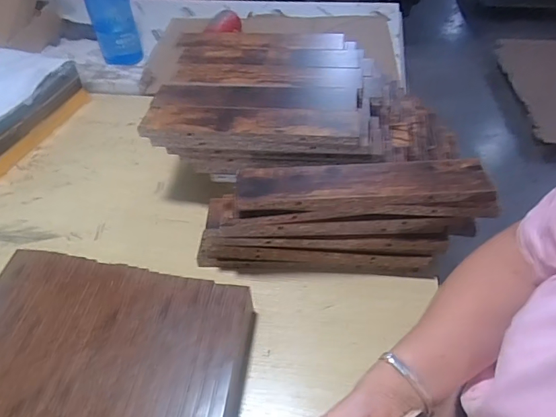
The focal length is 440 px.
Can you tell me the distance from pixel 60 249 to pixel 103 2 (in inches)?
26.36

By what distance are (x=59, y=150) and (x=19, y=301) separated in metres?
0.44

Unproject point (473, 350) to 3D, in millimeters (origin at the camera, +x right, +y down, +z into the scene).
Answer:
(164, 119, 367)

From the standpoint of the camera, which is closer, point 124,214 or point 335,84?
point 335,84

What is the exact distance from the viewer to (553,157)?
2197 mm

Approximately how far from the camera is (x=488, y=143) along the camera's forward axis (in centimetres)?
236.6

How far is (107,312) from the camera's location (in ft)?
1.77

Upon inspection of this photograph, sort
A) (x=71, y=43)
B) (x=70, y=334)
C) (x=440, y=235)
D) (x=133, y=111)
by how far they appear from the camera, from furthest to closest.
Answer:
(x=71, y=43) > (x=133, y=111) > (x=440, y=235) > (x=70, y=334)

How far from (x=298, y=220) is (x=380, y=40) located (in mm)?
951

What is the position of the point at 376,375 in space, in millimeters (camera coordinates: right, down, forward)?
(83, 141, 368)

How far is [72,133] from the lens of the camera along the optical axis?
0.93 metres

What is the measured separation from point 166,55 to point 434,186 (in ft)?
2.56

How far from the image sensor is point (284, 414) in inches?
20.00

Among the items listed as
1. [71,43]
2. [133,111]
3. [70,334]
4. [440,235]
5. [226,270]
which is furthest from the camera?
[71,43]

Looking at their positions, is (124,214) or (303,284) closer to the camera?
(303,284)

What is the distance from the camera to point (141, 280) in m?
0.57

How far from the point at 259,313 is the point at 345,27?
97.5 centimetres

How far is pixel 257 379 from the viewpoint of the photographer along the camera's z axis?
0.53 metres

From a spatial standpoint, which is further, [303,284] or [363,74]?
[363,74]

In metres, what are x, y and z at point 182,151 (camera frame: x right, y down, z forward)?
(-0.143, -0.085, 0.652)

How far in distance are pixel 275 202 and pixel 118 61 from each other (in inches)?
34.93

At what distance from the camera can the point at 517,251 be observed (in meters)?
0.39

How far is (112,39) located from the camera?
114.8cm
